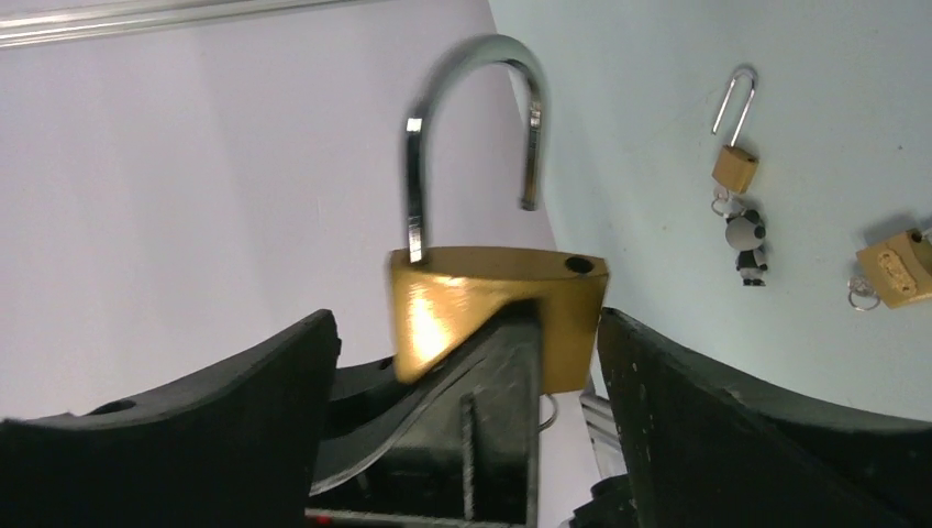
the long-shackled small padlock at 735,165 left-right relation to gripper = Right.
forward TCP travel left to the panda charm at 747,235 = 15.6 cm.
L/R offset from the gripper to the panda charm at 747,235 = Right 20.6 cm.
forward distance from fingertips along the gripper's pointing direction to the long-shackled small padlock at 735,165 = 19.2 cm.
